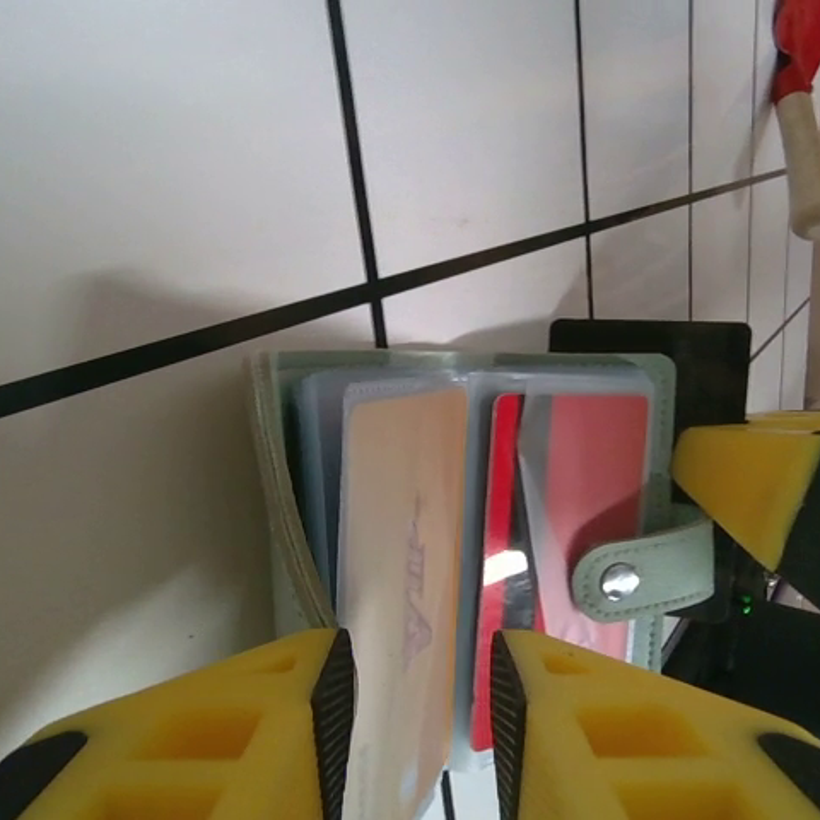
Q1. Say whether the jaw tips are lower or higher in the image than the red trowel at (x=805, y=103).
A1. The jaw tips are lower in the image.

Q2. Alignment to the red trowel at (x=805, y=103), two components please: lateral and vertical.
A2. The offset is 0.200 metres right and 0.062 metres up.

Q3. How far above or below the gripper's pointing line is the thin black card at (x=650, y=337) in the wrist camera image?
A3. Offset is 0.009 metres up.

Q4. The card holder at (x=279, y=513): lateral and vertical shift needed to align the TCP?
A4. 0.023 metres left and 0.009 metres up in the tool frame.

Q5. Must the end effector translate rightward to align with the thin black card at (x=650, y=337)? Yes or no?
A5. yes

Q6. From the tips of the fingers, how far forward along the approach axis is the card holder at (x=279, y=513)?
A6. About 0.023 metres, forward only.

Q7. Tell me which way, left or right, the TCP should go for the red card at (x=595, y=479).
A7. That's right.

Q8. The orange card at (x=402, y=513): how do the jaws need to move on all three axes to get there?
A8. Shift 0.003 metres left, 0.003 metres up and 0.031 metres forward.

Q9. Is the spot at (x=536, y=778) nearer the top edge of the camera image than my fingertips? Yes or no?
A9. No.

